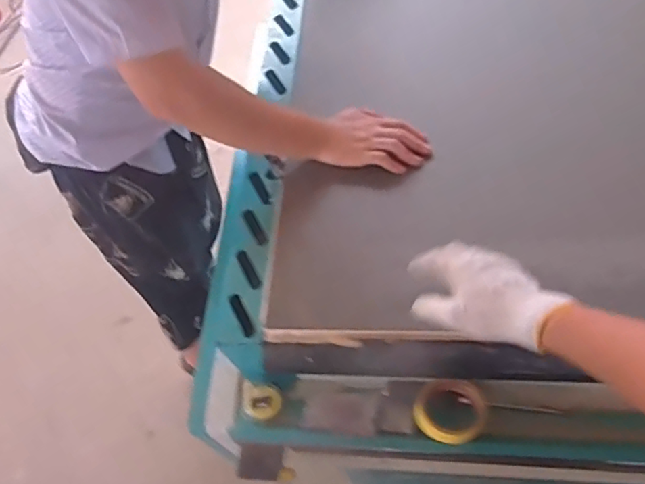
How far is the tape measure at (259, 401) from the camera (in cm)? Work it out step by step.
Opposite edges: (261, 384), (261, 422)
True span ≈ 6.0 cm
Span in the image = 422 - 384 = 38 px
Focal length ≈ 540 px
Depth = focal length · true span / span in the image = 540 · 6.0 / 38 = 85.3 cm
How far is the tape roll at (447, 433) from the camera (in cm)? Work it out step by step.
Opposite edges: (412, 412), (488, 412)
True span ≈ 10.8 cm
Span in the image = 488 - 412 = 76 px
Depth = focal length · true span / span in the image = 540 · 10.8 / 76 = 76.7 cm
